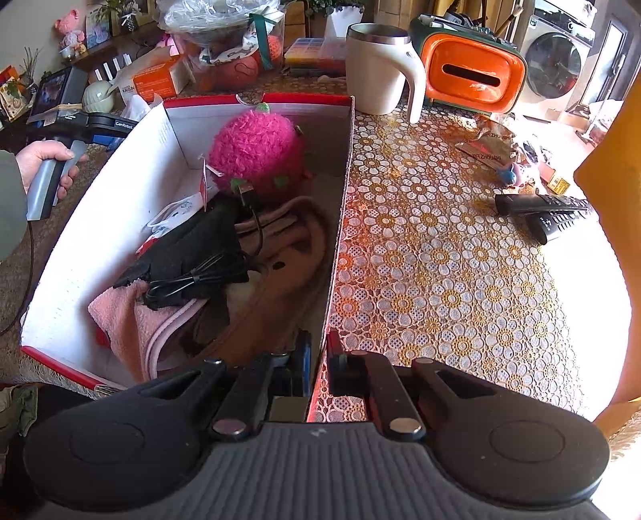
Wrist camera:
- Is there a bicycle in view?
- No, none in view.
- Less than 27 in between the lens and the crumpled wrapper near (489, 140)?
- Yes
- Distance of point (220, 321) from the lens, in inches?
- 9.0 in or so.
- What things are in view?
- A box holding a fuzzy pink ball, cloth items and a black cable, plus a pitcher-like mug, an orange appliance, two remotes, a washing machine and a hand holding a gripper.
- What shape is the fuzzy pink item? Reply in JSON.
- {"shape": "round"}
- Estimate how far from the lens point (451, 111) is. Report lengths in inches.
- Looks like 16.6 in.
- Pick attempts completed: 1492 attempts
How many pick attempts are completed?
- 1492 pick attempts have been completed.
